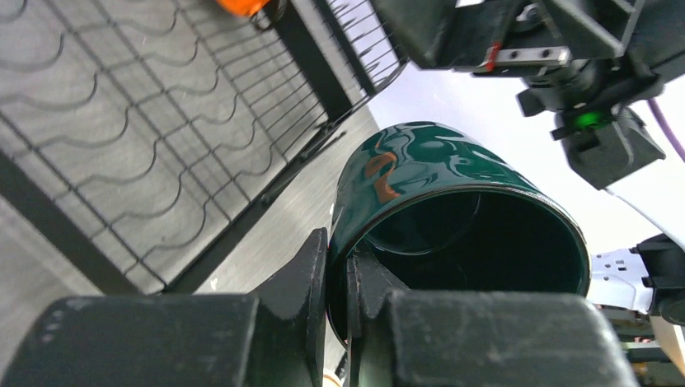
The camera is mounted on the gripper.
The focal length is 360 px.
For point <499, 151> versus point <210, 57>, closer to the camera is point <210, 57>.
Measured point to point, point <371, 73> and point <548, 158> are 42.3 cm apart.
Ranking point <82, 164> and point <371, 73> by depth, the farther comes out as point <371, 73>.
